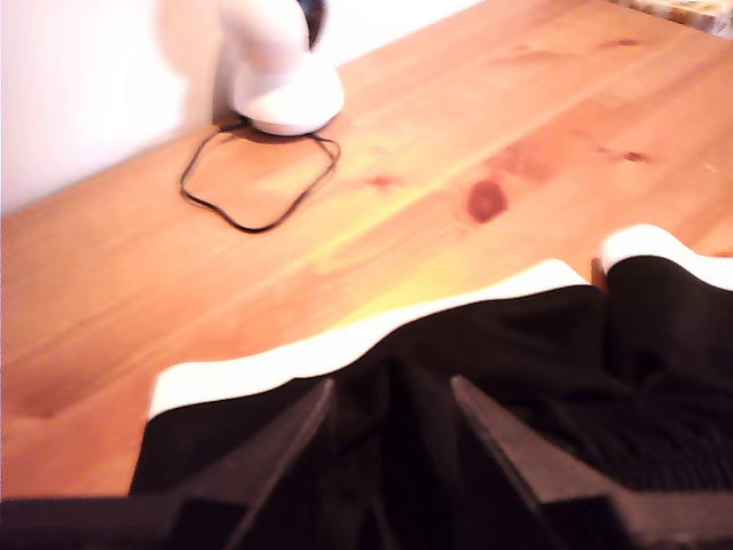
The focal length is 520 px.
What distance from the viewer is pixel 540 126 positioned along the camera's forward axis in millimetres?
393

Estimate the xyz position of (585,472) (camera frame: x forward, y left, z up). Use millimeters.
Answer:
(85, -33, -30)

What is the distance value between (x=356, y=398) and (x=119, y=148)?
0.308 m

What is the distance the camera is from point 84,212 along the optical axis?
1.204ft

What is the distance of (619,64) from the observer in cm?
44.3

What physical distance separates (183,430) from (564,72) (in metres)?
0.403

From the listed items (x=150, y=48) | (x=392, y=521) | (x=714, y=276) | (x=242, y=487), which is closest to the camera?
(x=242, y=487)

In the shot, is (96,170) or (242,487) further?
(96,170)

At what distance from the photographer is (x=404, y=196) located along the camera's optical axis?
35.3 centimetres

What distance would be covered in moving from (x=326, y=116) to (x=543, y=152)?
0.170m

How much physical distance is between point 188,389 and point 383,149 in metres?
0.226

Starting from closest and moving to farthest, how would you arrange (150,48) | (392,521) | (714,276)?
(392,521) < (714,276) < (150,48)

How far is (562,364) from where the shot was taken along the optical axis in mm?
252

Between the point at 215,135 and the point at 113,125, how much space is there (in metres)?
0.078

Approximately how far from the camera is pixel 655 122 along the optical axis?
0.385 meters

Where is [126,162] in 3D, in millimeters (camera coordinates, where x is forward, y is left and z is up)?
(404, 196, 96)

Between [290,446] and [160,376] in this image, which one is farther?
[160,376]

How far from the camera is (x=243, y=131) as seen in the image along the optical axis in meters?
0.420

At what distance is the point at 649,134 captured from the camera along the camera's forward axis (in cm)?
37.7

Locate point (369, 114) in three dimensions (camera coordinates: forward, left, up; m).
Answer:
(0.424, 0.008, 0.140)

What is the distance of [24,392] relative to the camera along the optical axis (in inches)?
10.76

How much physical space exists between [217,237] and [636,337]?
9.99 inches

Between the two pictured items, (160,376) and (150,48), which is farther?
(150,48)
